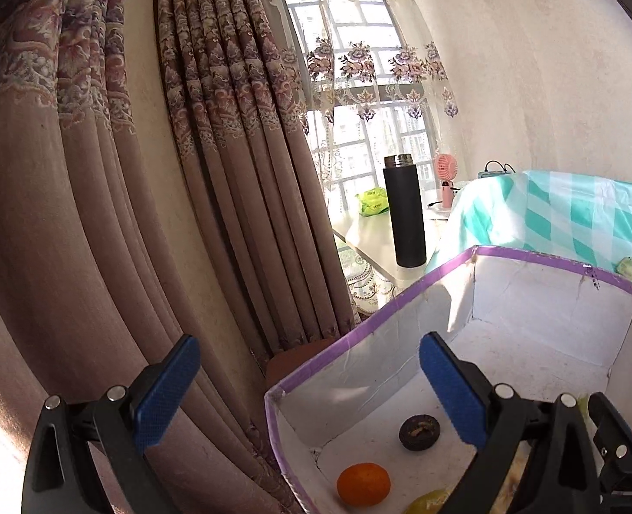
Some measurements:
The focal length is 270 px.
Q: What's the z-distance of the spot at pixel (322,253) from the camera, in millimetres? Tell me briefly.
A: The camera is separated from the spot at pixel (322,253) by 818 millimetres.
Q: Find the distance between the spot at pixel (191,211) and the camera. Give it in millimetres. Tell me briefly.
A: In this image, the depth of the spot at pixel (191,211) is roughly 669 millimetres.
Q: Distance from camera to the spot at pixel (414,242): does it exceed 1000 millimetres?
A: no
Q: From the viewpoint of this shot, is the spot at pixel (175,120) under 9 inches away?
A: no
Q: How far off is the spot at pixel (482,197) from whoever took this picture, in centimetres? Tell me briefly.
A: Along the camera's viewing axis, the spot at pixel (482,197) is 32.4 centimetres out.
